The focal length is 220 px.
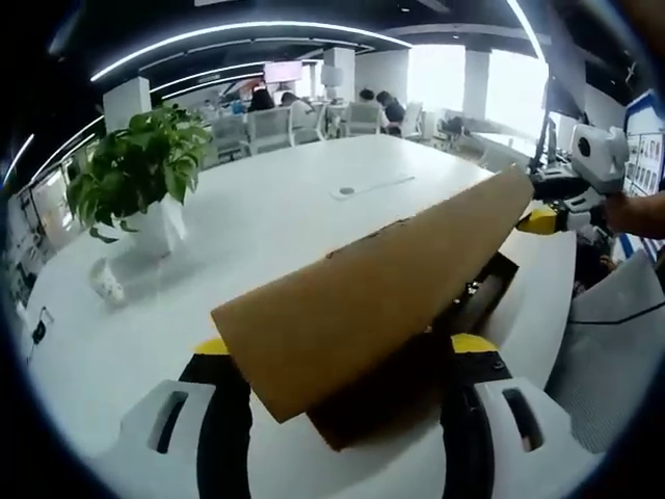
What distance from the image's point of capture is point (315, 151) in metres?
0.908

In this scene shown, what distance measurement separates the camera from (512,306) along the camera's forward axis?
0.894ft

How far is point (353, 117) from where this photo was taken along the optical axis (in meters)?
2.754

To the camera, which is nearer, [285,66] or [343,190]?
[343,190]

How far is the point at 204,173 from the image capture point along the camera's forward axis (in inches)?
30.93

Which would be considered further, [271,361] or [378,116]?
[378,116]

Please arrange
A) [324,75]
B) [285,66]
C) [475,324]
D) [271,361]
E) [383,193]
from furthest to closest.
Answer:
[324,75] → [285,66] → [383,193] → [475,324] → [271,361]

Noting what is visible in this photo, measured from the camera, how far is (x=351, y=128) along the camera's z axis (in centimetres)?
280.9

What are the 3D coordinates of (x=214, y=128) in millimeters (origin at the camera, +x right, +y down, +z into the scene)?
(-1666, -1480, 2266)

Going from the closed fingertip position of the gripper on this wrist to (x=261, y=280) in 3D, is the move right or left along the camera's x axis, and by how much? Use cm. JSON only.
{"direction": "left", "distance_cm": 12.6}

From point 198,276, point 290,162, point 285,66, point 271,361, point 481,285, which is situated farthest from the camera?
point 285,66

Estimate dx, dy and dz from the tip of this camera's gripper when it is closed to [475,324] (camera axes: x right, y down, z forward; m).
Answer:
(0.145, 0.038, 0.068)

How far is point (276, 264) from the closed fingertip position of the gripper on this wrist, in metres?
0.262

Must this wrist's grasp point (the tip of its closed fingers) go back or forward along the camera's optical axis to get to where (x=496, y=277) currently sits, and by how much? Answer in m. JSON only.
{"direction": "forward", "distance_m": 0.115}

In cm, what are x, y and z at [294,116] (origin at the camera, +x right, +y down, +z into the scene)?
(-47.7, -125.7, 194.7)

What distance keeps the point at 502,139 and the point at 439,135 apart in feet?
7.565

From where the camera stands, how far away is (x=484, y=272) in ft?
0.822

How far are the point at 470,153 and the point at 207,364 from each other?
4722 millimetres

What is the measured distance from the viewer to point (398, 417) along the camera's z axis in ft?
0.557

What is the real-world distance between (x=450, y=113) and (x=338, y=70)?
2.541 m

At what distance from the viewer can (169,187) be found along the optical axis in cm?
26.4

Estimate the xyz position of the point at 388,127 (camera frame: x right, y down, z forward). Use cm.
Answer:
(68.0, -167.6, 289.6)

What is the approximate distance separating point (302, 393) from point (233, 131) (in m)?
3.162

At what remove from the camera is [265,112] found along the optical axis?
1.731 meters

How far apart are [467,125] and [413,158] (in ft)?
13.788

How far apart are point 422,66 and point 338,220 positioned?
5742 millimetres
